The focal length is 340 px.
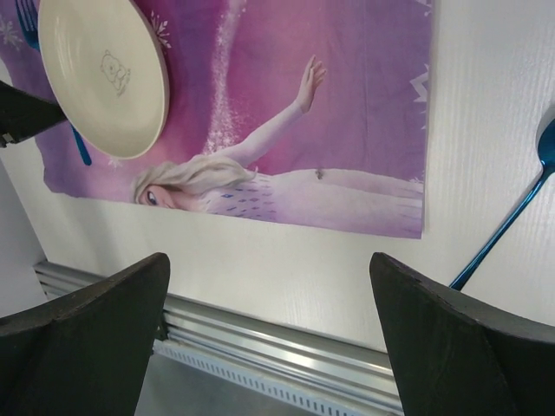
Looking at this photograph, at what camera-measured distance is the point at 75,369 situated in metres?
0.08

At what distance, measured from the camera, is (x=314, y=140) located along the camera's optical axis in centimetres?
31.9

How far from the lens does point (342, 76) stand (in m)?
0.28

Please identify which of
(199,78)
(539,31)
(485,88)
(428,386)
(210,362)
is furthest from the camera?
(210,362)

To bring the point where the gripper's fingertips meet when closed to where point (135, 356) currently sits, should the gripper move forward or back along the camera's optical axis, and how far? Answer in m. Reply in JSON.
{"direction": "back", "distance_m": 0.037}

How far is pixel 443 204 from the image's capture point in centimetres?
29.0

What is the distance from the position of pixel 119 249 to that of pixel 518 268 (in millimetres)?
544

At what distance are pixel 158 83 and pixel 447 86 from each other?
0.29 metres

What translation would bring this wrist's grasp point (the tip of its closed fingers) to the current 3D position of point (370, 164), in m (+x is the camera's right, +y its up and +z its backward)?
(0.087, 0.062, -0.154)

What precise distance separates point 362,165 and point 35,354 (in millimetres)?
280

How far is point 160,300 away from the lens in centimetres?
13.8

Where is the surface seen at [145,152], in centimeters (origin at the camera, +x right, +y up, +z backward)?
(-15.5, 6.8, -39.8)

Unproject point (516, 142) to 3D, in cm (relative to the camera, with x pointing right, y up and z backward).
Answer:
(17.6, 5.0, -24.7)

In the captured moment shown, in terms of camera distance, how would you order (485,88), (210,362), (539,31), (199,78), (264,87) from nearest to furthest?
1. (539,31)
2. (485,88)
3. (264,87)
4. (199,78)
5. (210,362)

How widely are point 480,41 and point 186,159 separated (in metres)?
0.31

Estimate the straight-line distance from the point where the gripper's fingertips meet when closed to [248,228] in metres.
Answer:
0.26

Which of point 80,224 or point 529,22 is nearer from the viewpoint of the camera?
point 529,22

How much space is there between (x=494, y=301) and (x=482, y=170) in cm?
12.5

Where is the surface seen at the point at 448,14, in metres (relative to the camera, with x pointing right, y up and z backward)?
(0.120, 0.137, -0.234)

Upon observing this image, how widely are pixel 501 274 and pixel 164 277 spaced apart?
0.29 m

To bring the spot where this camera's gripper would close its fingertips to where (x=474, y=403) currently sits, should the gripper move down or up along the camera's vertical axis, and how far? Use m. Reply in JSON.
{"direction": "down", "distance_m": 0.022}

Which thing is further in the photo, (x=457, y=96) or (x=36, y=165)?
(x=36, y=165)

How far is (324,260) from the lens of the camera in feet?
1.23

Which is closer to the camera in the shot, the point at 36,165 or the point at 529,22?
the point at 529,22

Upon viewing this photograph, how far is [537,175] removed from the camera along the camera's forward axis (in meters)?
0.25

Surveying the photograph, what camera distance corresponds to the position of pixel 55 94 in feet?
1.42

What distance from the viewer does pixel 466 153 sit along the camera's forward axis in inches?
10.46
